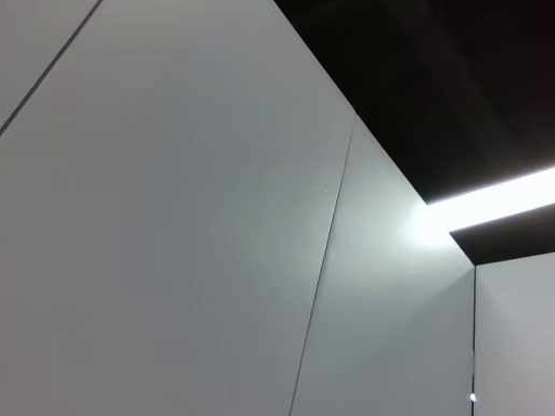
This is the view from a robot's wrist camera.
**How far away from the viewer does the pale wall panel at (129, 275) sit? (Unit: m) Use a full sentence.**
The range from the camera to the pale wall panel at (129, 275) is 0.574 metres.

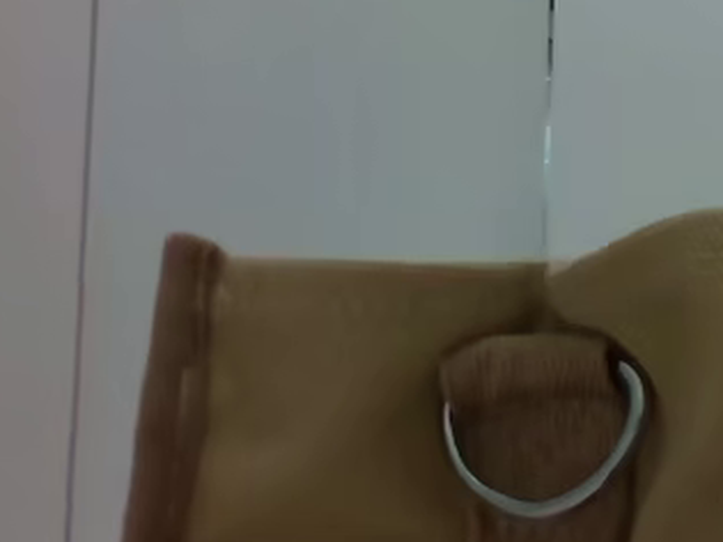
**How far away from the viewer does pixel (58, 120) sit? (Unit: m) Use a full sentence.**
The range from the camera to pixel (58, 120) is 0.598 metres.

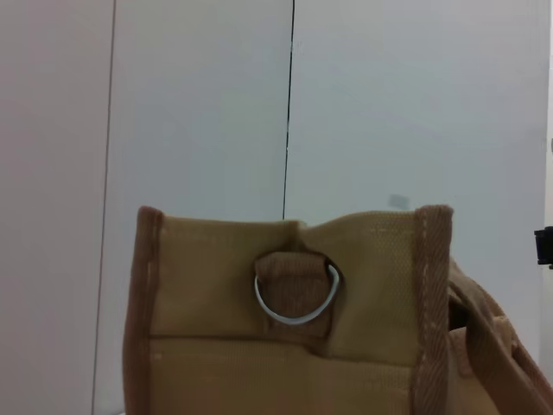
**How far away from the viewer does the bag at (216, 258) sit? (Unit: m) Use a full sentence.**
The range from the camera to the bag at (216, 258) is 0.192 metres.

